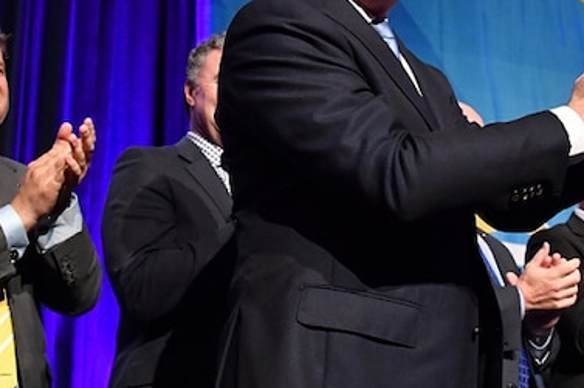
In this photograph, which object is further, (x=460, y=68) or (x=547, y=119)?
(x=460, y=68)

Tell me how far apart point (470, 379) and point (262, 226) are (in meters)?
0.31

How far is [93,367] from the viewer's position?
13.5 ft

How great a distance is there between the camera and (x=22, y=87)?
4382 millimetres

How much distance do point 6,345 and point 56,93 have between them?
2.65 metres

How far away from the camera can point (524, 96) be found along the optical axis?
5.17 meters

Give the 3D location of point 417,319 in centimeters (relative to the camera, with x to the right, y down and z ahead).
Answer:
(14, 14, 112)

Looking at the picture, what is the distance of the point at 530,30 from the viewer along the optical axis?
17.6ft

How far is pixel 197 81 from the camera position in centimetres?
256

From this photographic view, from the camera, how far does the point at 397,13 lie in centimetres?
498

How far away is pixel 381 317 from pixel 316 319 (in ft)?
0.25

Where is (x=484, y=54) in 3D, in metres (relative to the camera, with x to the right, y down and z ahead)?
(1.03, -0.75, 5.16)

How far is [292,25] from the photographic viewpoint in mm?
1232

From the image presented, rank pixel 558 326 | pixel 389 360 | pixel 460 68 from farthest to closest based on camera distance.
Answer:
1. pixel 460 68
2. pixel 558 326
3. pixel 389 360

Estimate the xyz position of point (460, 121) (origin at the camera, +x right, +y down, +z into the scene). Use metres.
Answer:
(0.25, -0.11, 1.42)

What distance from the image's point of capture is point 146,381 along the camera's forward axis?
2.09 meters

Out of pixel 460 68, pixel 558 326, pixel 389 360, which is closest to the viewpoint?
pixel 389 360

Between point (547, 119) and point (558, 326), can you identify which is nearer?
point (547, 119)

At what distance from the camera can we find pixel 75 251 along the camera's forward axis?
2102 millimetres

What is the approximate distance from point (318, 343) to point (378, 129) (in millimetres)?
256

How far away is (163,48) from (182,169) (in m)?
2.47

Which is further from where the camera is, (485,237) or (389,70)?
(485,237)

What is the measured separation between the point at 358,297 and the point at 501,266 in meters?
1.68
